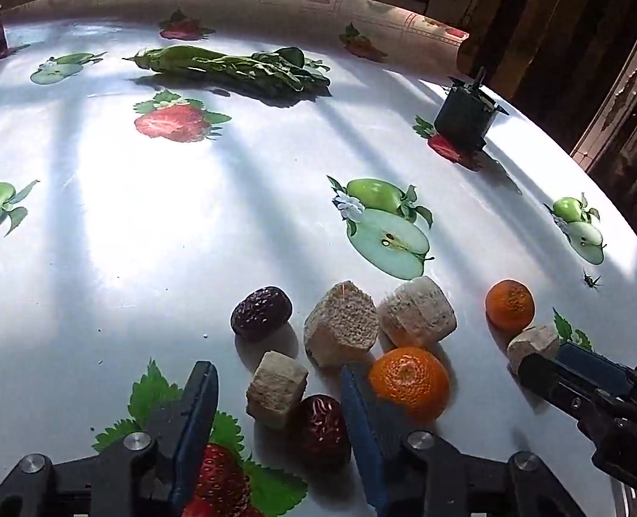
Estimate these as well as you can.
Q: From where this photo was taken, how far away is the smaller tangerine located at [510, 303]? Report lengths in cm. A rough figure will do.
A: 19cm
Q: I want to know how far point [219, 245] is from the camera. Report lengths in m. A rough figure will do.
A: 0.18m
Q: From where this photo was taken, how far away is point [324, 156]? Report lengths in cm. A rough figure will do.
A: 27cm
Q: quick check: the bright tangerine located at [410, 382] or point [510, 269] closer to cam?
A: The bright tangerine located at [410, 382]
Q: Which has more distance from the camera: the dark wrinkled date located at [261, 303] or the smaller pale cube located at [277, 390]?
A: The dark wrinkled date
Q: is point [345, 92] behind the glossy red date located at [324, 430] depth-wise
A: Yep
